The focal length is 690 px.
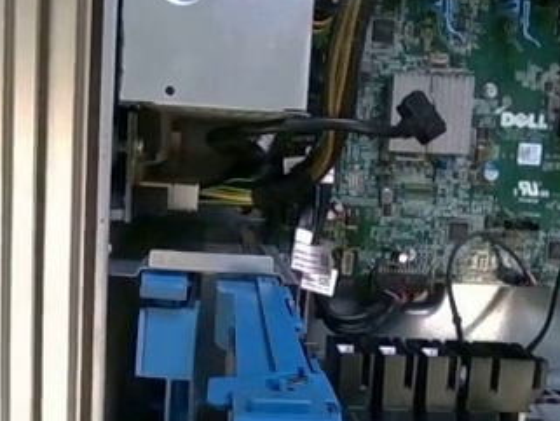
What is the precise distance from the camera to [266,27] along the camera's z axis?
22.8cm

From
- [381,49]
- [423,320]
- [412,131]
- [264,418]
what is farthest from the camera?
[423,320]

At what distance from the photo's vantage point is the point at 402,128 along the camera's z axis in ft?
1.029

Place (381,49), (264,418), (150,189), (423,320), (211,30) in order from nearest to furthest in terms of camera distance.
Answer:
(264,418)
(211,30)
(150,189)
(381,49)
(423,320)

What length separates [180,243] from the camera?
0.854ft

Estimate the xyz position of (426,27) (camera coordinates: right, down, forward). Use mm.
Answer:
(79, -99, 383)

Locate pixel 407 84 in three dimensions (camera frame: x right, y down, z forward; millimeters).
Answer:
(67, -67, 375)

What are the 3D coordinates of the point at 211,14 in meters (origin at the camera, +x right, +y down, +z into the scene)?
(-0.022, -0.064, 0.226)

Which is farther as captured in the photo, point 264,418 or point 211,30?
point 211,30

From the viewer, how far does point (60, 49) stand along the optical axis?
0.382 meters

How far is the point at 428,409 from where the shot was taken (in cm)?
32.6

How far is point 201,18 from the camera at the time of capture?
22.5cm

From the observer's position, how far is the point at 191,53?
22.6 cm

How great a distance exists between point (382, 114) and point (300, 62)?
0.162 meters

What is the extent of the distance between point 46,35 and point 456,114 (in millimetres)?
230

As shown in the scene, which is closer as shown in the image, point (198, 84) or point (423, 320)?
point (198, 84)

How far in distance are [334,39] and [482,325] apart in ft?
0.684

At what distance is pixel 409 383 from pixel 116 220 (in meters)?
0.158

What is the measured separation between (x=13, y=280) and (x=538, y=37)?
1.074 ft

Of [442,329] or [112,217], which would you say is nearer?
[112,217]

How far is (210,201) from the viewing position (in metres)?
0.304

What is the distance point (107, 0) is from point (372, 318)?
238 mm

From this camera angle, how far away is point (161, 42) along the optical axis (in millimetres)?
225
